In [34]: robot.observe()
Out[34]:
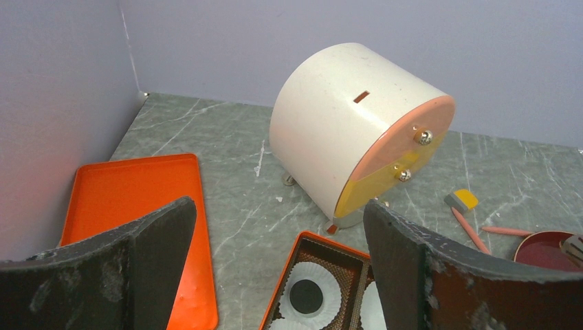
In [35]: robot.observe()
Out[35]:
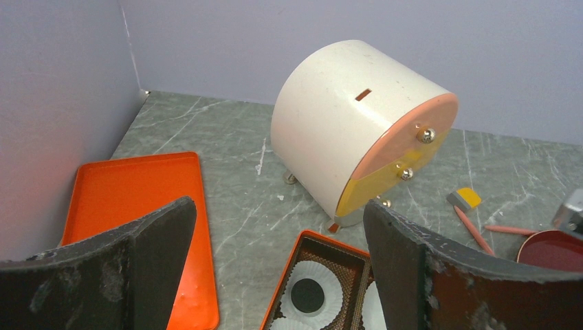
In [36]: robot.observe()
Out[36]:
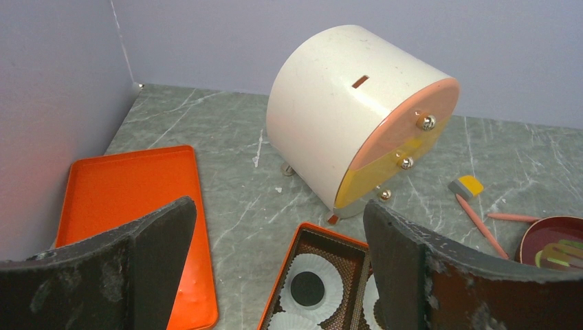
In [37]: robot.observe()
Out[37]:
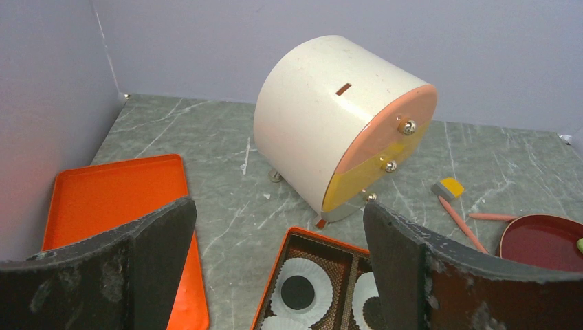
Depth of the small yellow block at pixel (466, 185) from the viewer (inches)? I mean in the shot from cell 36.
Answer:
22.0 inches
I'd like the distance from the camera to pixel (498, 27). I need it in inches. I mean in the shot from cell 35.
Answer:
22.6 inches
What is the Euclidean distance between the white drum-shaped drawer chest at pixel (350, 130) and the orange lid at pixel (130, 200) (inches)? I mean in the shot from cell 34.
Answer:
15.1 inches
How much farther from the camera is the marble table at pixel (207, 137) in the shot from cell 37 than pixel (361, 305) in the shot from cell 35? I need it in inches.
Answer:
8.9 inches
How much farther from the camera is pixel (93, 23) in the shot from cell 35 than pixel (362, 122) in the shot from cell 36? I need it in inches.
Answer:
6.9 inches
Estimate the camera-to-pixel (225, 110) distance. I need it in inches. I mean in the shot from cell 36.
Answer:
25.7 inches
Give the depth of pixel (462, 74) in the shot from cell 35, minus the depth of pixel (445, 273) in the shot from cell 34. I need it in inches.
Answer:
22.7 inches
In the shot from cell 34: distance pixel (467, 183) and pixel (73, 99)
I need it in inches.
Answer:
30.1 inches
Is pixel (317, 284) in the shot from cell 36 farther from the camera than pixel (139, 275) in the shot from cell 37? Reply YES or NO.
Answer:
YES
